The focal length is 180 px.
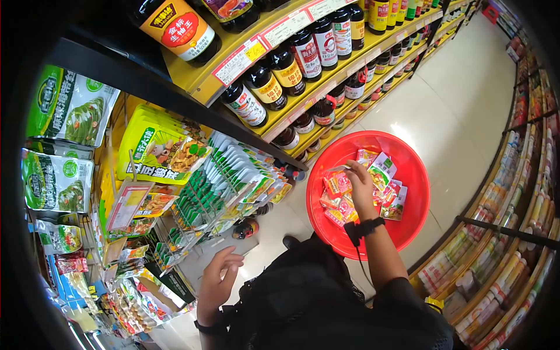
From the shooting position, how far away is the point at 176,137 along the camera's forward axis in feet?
0.79

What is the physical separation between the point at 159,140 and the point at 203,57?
14.6 cm

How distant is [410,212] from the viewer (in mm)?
715

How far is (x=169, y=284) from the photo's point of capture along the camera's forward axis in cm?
49.8

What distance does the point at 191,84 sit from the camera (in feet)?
0.72

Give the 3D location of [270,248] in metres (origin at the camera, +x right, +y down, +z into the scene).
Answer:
(-0.185, 0.563, 1.324)

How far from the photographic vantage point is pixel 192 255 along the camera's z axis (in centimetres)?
66.9

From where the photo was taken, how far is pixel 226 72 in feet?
0.75

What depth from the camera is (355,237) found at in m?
0.43

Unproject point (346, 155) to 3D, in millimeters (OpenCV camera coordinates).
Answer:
(241, -97, 807)

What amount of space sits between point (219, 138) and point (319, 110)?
403 mm

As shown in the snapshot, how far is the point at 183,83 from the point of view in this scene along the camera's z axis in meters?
0.22

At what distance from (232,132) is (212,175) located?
5.99 inches

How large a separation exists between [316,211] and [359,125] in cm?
79.7

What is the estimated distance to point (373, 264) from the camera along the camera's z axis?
358mm

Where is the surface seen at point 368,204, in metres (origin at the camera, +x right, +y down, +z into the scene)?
(0.182, 0.068, 0.409)
